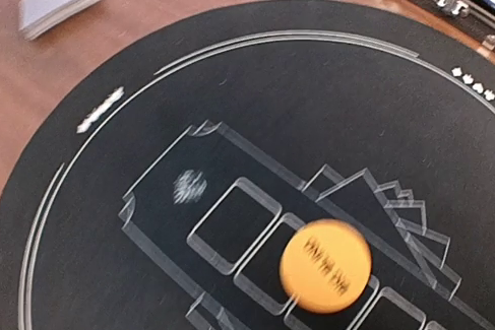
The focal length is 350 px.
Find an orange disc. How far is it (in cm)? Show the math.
Pixel: (325, 265)
Edge pixels: (325, 219), (325, 313)
Span in the image = 313 − 219 = 94 px
Real span ≈ 5.2 cm
Depth = focal length × real span / span in the image = 350 × 5.2 / 94 = 19.4 cm
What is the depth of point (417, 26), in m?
0.259
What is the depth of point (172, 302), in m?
0.180
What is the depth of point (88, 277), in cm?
18.2
